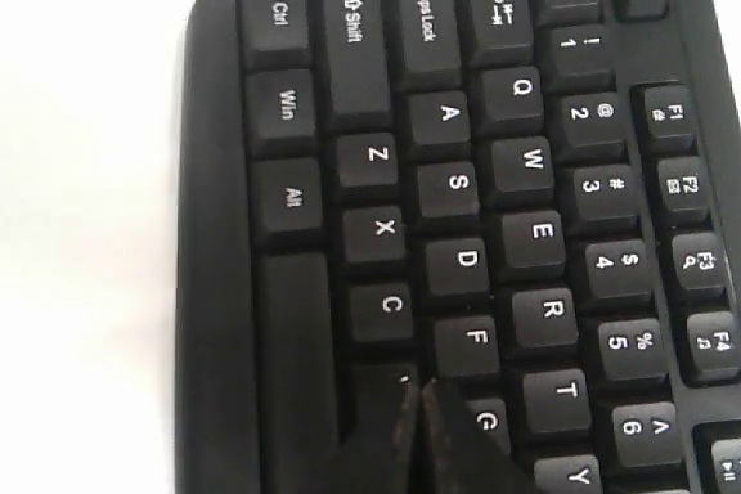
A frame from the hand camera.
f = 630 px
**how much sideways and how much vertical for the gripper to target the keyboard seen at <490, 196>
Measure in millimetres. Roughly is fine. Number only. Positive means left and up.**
-19, +40

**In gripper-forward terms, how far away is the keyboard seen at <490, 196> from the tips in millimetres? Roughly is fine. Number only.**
51

